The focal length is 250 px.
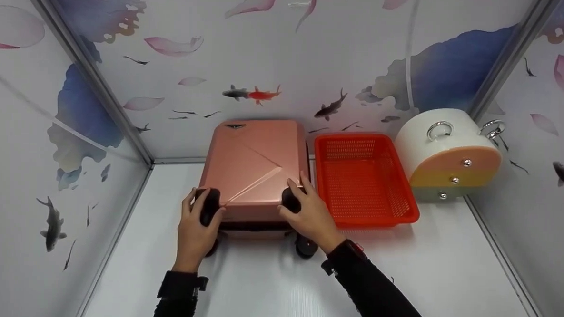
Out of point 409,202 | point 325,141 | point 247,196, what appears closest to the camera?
point 247,196

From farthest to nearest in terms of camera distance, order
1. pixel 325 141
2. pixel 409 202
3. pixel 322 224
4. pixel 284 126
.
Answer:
pixel 325 141
pixel 284 126
pixel 409 202
pixel 322 224

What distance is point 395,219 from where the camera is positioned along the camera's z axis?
68.4cm

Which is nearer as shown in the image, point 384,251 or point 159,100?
point 384,251

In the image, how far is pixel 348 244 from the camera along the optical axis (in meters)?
0.521

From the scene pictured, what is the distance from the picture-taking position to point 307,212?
1.875 ft

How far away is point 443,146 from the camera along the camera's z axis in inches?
26.31

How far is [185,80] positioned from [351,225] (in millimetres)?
668

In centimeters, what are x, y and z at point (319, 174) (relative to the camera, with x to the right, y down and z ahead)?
(11.8, 5.0, 79.9)

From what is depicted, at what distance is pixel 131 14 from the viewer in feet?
2.168

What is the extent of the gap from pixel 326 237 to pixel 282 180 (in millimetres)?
192

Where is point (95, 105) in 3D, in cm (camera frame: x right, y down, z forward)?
(-57.9, -16.6, 79.1)

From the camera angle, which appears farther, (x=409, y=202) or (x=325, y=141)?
(x=325, y=141)

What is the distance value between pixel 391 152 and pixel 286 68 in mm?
449

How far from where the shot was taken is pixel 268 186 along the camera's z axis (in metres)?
0.652

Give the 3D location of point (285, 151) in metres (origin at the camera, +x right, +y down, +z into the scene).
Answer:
(0.009, -0.020, 0.731)

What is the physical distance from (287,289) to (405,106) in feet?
2.278

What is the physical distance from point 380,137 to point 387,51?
30.3 cm

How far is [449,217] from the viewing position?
787 mm

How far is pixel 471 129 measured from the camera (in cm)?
67.3

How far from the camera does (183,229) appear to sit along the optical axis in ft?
1.903

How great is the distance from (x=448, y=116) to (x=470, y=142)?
104 mm
